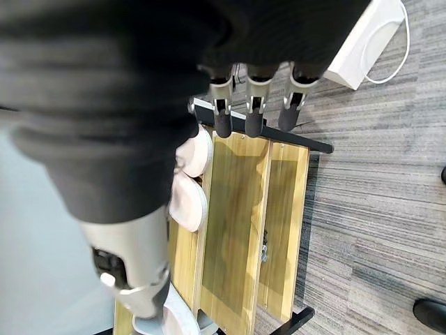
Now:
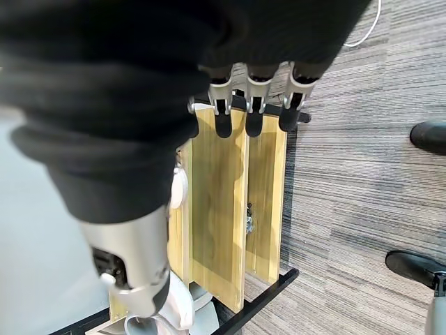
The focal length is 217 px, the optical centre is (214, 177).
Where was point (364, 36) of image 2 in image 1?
[391, 74]
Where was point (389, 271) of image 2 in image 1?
[418, 322]
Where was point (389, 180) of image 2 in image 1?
[419, 220]
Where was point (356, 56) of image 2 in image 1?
[383, 93]
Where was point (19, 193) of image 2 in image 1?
[43, 200]
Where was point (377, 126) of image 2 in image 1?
[405, 163]
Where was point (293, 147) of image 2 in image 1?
[313, 177]
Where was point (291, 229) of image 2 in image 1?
[308, 263]
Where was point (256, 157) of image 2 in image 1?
[275, 183]
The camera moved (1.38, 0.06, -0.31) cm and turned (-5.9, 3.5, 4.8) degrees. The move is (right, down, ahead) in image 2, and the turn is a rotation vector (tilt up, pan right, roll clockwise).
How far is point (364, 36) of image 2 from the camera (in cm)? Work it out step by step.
Same point in image 1: (391, 74)
Lens distortion: small
Corrected for the turn = (391, 74) rotated by (5.9, -3.5, -4.8) degrees = (369, 36)
Disparity in x = 369 − 364 = 5 px, too small to triangulate
Depth by eye ≈ 57.1 cm
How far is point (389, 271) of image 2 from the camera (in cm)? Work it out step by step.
Same point in image 1: (418, 322)
Lens distortion: small
Corrected for the turn = (418, 322) rotated by (5.9, -3.5, -4.8) degrees = (394, 270)
Disparity in x = 394 − 389 = 5 px, too small to triangulate
Depth by eye ≈ 57.6 cm
